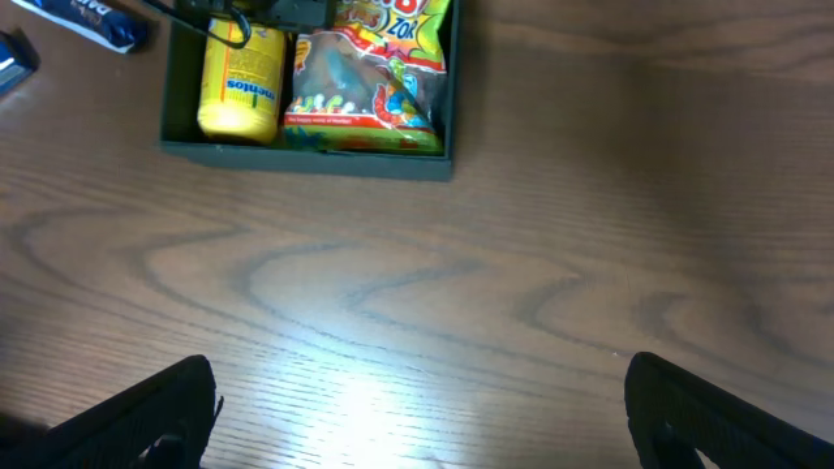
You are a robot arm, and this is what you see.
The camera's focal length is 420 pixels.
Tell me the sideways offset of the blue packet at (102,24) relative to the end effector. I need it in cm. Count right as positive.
-25.9
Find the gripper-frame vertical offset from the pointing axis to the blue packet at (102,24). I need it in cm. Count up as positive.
8.5
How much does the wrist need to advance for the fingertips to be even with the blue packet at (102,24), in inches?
12.3
